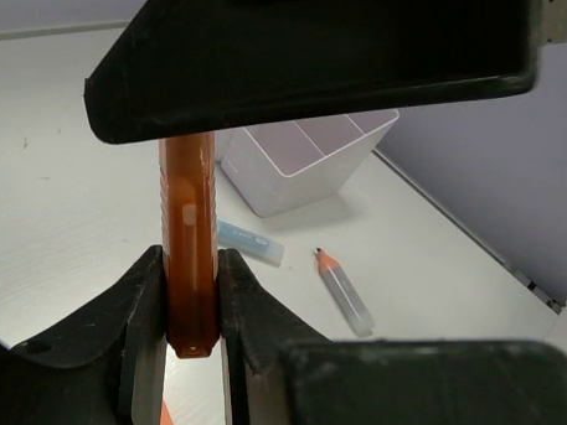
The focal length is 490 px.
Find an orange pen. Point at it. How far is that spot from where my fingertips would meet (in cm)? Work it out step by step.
Where the fingertips would meet: at (193, 256), depth ~ 14.9 cm
Orange pen: at (186, 156), depth ~ 10.9 cm
Ahead = object depth - fingertip depth = 10.9 - 14.9 = -4.0 cm
Right of the fingertips ~ 0.0 cm
Down from the fingertips ~ -2.7 cm
Straight-line distance = sqrt(ahead**2 + right**2 + down**2) = sqrt((-4.0)**2 + 0.0**2 + (-2.7)**2) = 4.8 cm
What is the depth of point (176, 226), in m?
0.110
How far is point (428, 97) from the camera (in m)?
0.083
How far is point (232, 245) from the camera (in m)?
0.504
